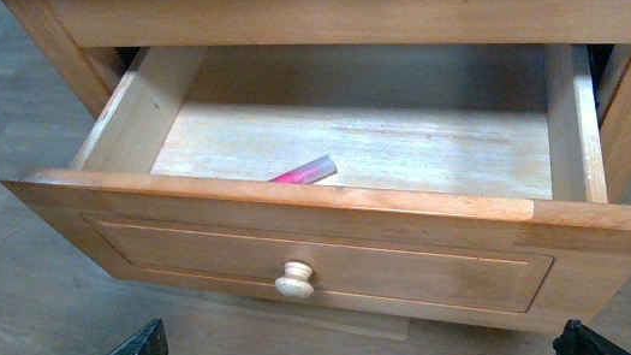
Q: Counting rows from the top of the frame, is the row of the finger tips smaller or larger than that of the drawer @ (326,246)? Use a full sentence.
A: The row number is larger for the finger tips.
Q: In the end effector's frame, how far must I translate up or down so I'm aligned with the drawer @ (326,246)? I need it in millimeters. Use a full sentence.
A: The TCP, moving up or down in the gripper's frame to center on the drawer @ (326,246), needs to go 81 mm down.
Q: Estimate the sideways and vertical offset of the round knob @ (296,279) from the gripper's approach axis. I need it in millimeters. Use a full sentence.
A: In gripper coordinates, pointing the fingers straight at the round knob @ (296,279) calls for a shift of 20 mm left and 108 mm down.
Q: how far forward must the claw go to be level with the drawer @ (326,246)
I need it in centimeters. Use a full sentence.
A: The approach-axis offset between the TCP and the drawer @ (326,246) is 16.0 cm.
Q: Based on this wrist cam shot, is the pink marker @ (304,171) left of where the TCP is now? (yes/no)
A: yes
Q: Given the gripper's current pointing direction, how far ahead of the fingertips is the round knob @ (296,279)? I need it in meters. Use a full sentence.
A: To be level with the round knob @ (296,279), the gripper must still advance 0.164 m.
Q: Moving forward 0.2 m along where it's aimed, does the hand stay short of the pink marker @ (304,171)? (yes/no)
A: yes
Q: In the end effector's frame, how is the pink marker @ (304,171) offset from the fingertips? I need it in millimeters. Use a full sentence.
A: The hand-frame displacement from the fingertips to the pink marker @ (304,171) is 16 mm left, 85 mm down and 277 mm forward.
